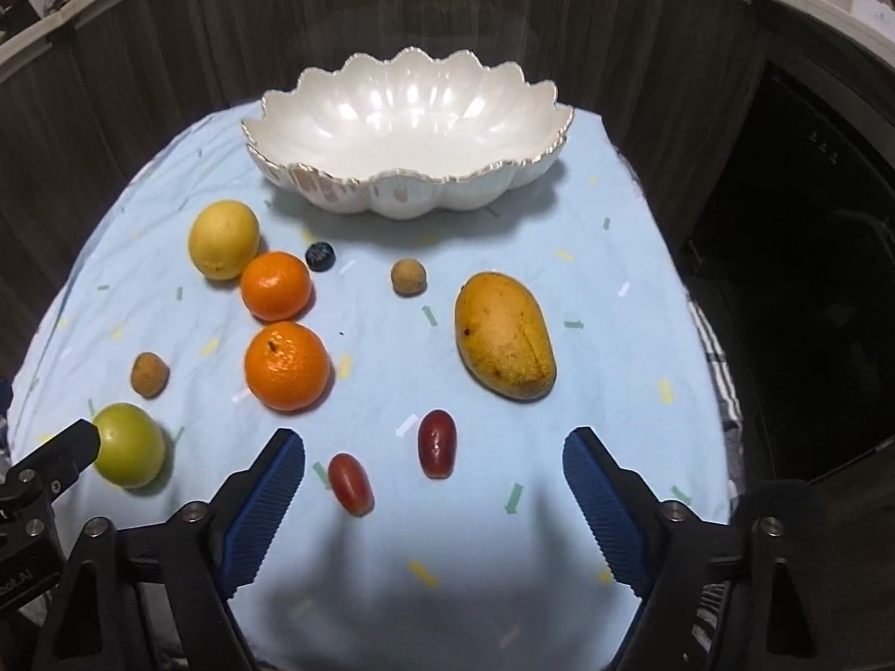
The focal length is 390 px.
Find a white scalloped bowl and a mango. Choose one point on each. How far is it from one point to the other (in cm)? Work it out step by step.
White scalloped bowl: at (328, 188), depth ≈ 22.8 cm
Mango: at (504, 334), depth ≈ 19.1 cm
Offset in the image plane ≈ 13.8 cm
Depth offset = 22.8 − 19.1 = 3.7 cm
Total distance = √(offset in the image plane² + depth offset²) = √(13.8² + 3.7²) = 14.3 cm
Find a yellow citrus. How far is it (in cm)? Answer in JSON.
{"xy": [224, 240], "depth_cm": 22.2}
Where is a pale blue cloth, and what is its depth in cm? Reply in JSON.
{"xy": [366, 582], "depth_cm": 14.6}
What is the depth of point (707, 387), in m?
0.19
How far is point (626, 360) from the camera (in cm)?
21.1
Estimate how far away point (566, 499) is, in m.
0.17
